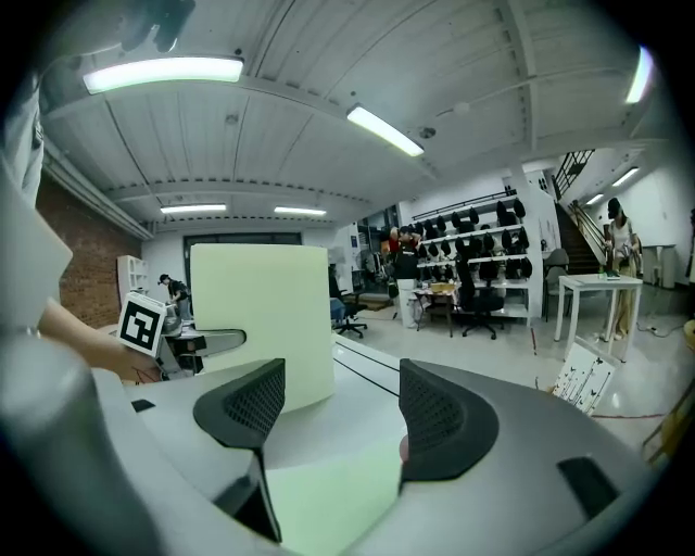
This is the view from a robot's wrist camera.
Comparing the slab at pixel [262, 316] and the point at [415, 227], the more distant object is the point at [415, 227].
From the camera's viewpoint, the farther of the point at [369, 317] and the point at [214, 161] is the point at [369, 317].
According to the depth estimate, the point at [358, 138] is 1.88 m from the camera.
